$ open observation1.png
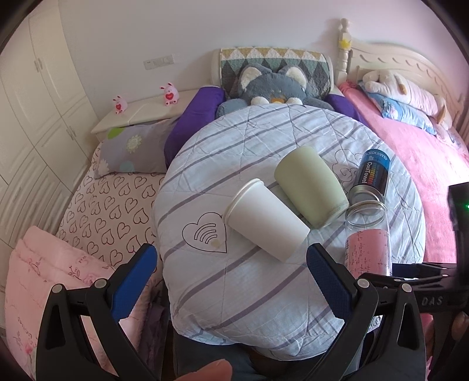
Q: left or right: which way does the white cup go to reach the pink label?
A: right
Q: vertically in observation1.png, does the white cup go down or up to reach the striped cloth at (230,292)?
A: down
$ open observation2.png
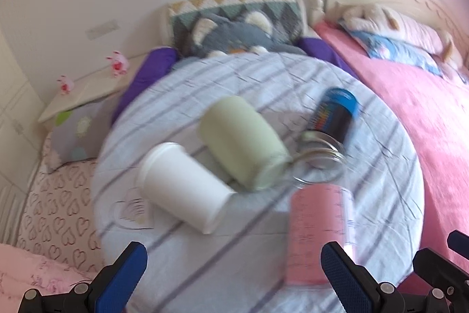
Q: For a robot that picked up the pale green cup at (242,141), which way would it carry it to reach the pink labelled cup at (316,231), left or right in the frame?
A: right
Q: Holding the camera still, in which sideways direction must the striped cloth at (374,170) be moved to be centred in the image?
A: left
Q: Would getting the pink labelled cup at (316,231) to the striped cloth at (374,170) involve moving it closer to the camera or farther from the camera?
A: farther
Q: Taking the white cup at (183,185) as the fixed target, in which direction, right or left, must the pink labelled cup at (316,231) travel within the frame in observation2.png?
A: left
